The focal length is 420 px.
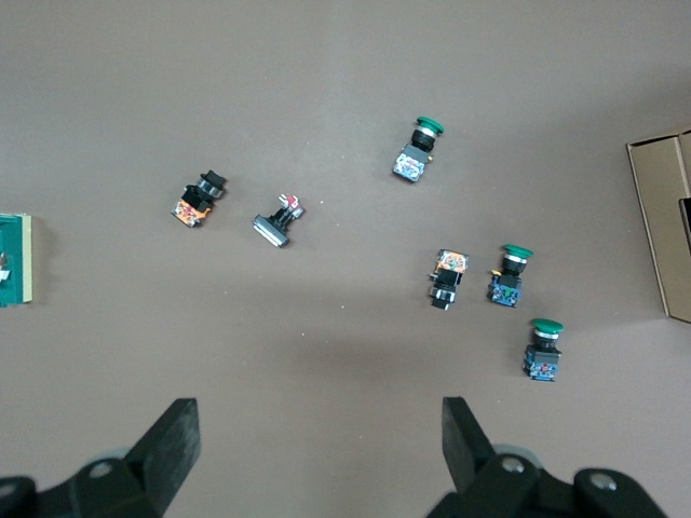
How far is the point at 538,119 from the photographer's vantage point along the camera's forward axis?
542 mm

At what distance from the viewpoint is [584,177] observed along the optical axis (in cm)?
54.8

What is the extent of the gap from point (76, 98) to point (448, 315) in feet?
1.912

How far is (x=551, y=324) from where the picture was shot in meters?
0.552

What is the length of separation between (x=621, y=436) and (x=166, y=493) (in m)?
0.658

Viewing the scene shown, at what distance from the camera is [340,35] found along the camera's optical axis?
1.769 feet

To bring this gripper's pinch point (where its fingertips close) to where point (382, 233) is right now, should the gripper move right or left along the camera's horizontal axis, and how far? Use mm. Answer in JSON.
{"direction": "right", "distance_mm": 57}

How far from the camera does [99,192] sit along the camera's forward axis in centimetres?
56.8

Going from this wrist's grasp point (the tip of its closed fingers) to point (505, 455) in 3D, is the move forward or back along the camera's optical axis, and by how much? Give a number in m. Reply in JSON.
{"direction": "back", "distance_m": 0.054}

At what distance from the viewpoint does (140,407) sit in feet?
1.961

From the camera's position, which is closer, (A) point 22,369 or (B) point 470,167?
(B) point 470,167

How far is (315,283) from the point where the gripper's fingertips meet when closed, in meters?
0.411

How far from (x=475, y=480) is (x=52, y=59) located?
698 millimetres

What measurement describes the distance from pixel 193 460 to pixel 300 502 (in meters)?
0.542

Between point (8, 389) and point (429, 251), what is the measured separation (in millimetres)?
635

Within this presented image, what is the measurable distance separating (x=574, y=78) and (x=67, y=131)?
677 millimetres

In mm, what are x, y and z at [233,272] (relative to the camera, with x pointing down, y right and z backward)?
(16, -157, -574)

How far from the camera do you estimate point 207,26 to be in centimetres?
54.3

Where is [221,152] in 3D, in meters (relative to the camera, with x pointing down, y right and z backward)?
(-0.145, -0.169, -0.558)

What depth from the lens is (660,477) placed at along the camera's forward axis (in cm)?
58.6

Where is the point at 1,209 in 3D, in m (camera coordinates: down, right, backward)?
(-0.070, -0.480, -0.573)

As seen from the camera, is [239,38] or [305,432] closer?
[239,38]

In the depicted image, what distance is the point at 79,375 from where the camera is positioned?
0.595 metres

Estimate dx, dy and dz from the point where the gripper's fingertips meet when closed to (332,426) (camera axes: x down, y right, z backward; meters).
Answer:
(0.177, -0.012, -0.429)
